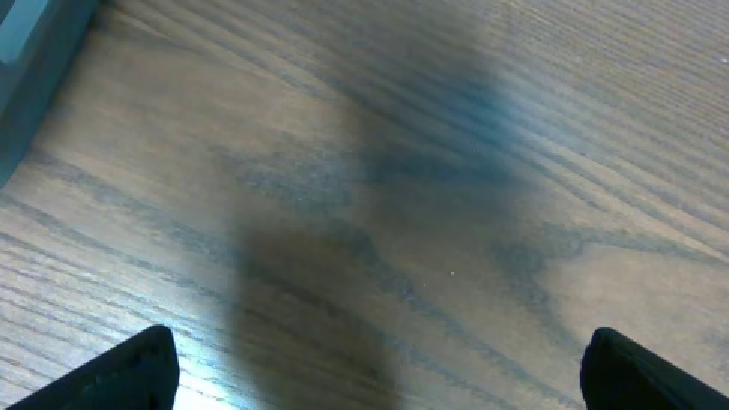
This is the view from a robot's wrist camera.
the surface at <77, 286> z-depth (meters): 0.177
distance from camera to the surface at <642, 5> (meters): 0.230
distance the surface at <77, 286> to the surface at <642, 5> (meters): 0.275
the surface at <347, 340> range from camera (meters): 0.186
